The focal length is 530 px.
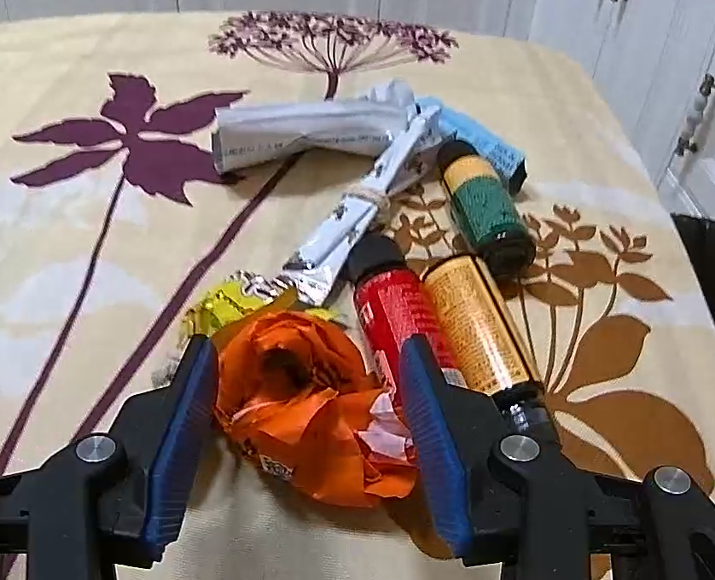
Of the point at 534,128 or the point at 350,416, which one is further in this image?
the point at 534,128

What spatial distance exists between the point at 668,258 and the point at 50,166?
0.292m

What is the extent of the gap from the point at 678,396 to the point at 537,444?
11.7cm

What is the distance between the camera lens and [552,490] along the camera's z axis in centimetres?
7.3

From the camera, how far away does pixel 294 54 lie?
307mm

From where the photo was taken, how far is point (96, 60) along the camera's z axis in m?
0.295

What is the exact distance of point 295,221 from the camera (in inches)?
8.19

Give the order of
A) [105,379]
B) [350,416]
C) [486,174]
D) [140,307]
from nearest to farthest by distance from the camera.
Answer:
[350,416] → [105,379] → [140,307] → [486,174]

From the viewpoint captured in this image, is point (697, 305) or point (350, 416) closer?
point (350, 416)

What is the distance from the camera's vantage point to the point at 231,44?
1.027 feet

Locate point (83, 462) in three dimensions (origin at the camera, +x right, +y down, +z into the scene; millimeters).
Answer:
(-43, 29, 73)

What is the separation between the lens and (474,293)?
0.525 feet

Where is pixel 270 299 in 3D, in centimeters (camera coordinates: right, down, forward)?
(-2.8, 0.3, 16.9)

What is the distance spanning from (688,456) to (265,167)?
0.682 feet

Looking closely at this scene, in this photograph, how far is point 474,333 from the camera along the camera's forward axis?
0.503 feet

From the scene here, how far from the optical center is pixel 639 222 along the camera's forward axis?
22.0cm

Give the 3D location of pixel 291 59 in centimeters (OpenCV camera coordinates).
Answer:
(-4.0, -14.2, 30.2)

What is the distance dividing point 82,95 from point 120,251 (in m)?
0.143

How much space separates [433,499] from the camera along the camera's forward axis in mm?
88

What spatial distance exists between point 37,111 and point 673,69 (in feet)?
2.427

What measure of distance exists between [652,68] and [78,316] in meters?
0.783

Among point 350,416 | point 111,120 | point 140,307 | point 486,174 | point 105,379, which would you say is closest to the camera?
point 350,416

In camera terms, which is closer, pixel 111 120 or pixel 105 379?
pixel 105 379
